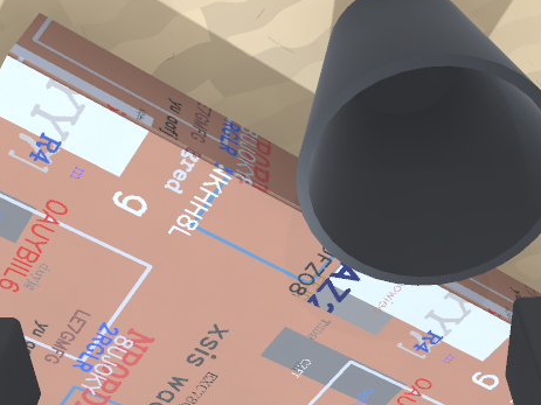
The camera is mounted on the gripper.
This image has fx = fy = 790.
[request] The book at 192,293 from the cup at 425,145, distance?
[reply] 3.7 inches.
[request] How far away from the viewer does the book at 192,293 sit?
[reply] 10.9 inches.
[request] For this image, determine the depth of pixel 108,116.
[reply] 9.4 inches.
